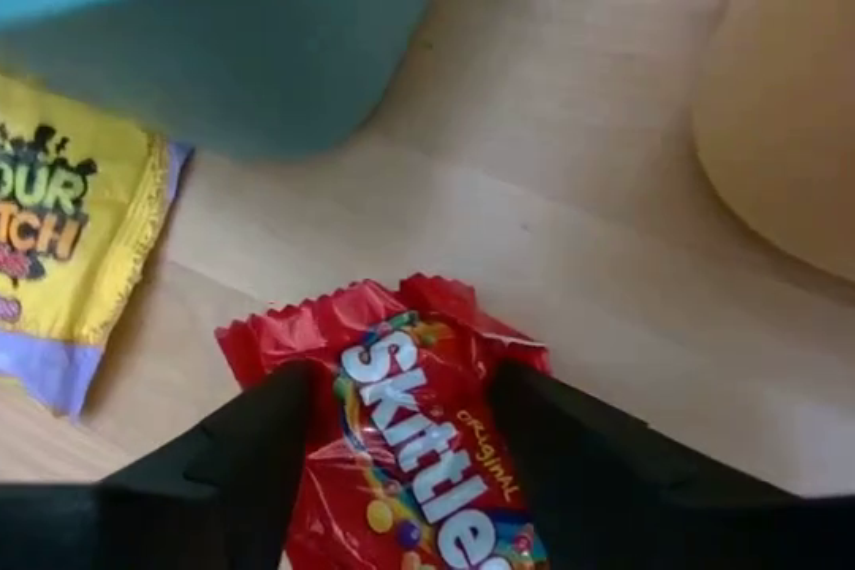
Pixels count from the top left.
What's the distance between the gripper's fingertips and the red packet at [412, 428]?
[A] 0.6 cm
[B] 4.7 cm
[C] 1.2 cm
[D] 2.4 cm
D
